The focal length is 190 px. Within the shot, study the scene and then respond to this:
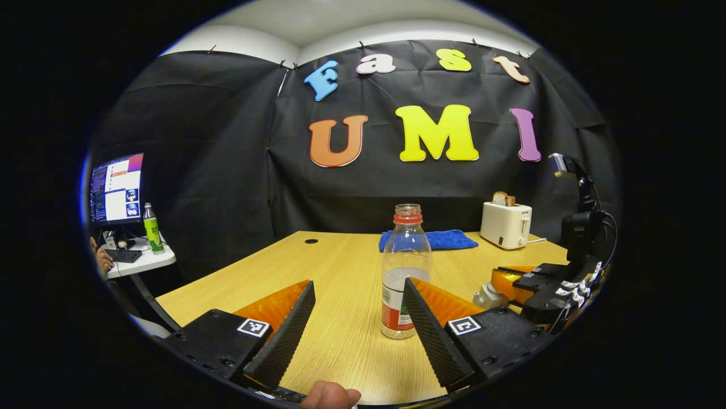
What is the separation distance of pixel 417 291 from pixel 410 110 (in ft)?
2.579

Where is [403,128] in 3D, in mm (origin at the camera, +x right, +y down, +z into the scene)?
(175, -386, 682)

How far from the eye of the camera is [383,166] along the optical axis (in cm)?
71.7

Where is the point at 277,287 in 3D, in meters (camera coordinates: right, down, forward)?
(-0.185, 0.194, 0.331)

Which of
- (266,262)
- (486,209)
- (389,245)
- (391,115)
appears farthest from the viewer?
(391,115)

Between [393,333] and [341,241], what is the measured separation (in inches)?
19.97

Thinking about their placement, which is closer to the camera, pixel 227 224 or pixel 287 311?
pixel 287 311

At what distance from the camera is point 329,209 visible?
796mm

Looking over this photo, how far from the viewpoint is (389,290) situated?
0.178 metres

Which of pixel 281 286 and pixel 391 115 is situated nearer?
pixel 281 286

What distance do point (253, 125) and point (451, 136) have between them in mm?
970

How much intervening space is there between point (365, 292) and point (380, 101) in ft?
2.763

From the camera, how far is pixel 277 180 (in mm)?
853

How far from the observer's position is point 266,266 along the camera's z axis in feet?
1.415

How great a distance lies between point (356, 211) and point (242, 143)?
0.697 m

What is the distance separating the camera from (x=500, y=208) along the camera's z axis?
1.539 ft

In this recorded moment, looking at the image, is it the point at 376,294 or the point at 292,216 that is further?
the point at 292,216

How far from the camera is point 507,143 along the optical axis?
570mm

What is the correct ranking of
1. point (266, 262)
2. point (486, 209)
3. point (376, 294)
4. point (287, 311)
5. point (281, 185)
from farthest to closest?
point (281, 185), point (486, 209), point (266, 262), point (376, 294), point (287, 311)

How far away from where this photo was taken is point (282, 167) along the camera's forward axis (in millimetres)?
837

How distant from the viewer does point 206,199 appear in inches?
22.70

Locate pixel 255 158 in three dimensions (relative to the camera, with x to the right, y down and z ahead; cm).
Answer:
(-54.9, -29.5, 78.5)

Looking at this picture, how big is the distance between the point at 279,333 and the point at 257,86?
1236 millimetres
